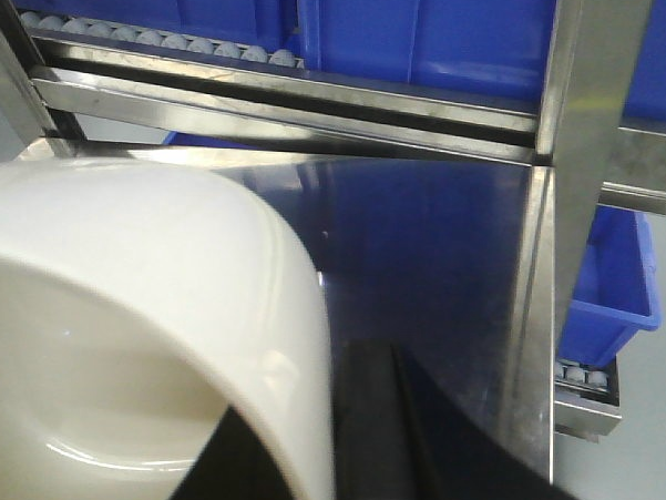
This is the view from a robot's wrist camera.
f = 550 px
### the depth at the point at (545,205), in centimetres? Use a full sentence.
The distance between the lens and the point at (545,205) is 47.5 cm.

### Check if the point at (201,407) is closer to camera than the point at (614,439). (yes/no)
yes

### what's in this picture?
a metal rack with rollers and blue plastic bins, with a blurry white rounded object close to the camera.

### what depth is the roller level at (151,37) at
Use centimetres. Use a full sentence.
Looking through the camera, the roller level at (151,37) is about 67.5 cm away.

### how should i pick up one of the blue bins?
grip it by the rim

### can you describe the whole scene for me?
a shiny metal frame holds blue plastic bins, with some grey rollers showing at the top left and lower right. a big, smooth white object fills the lower left, very close to the camera. there's also a dark, blurry shape near the bottom, and a dark, shiny flat surface behind it.

